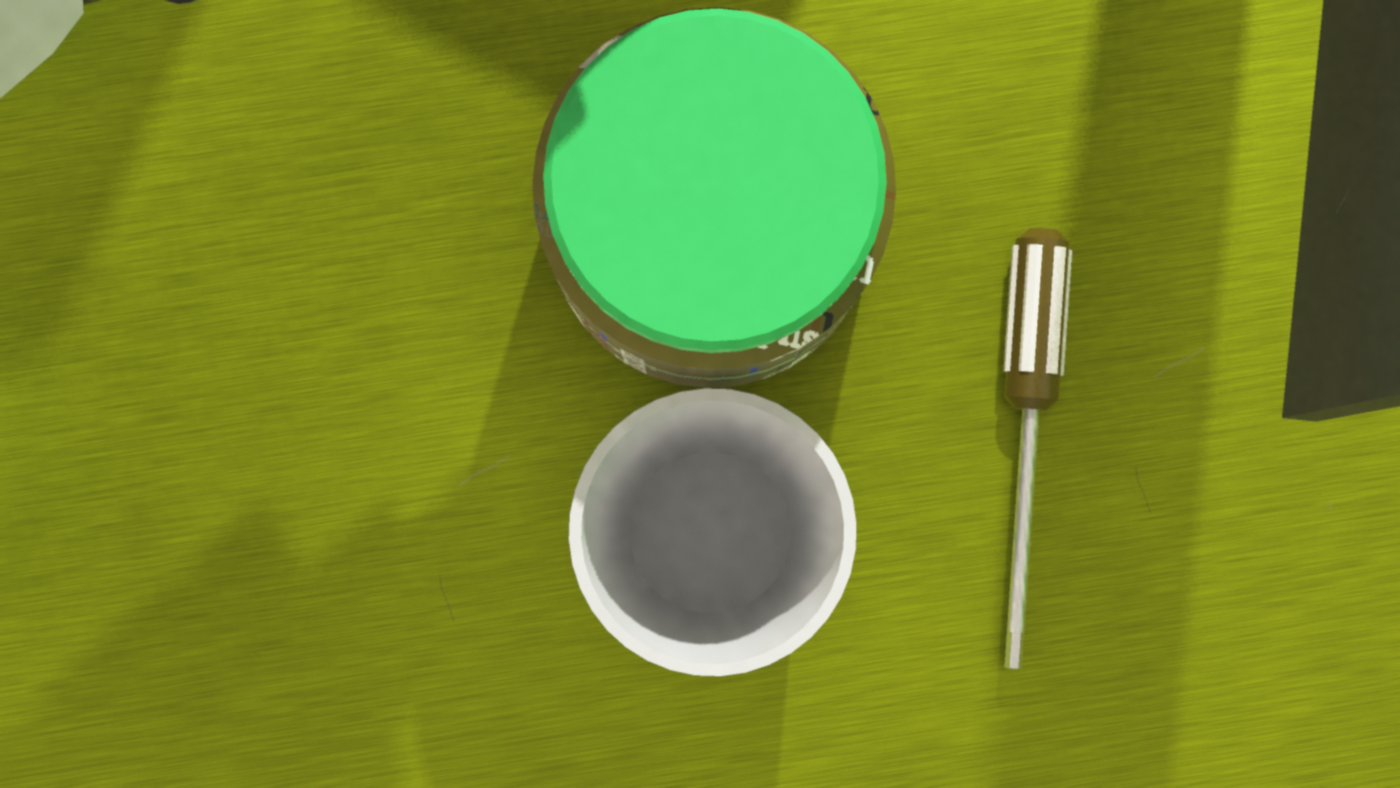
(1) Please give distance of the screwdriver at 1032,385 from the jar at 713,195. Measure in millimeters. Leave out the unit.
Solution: 141
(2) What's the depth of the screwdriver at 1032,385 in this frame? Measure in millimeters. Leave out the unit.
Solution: 828
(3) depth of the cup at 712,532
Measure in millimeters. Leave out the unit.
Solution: 838
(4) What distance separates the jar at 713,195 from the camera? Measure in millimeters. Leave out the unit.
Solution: 727
